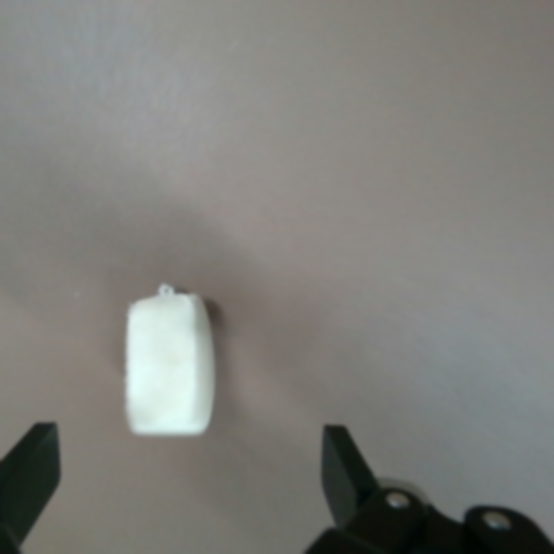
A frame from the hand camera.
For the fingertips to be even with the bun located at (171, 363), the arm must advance 0.044 m.
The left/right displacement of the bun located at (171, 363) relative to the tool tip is 0.011 m to the left.
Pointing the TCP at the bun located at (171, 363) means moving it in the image up.
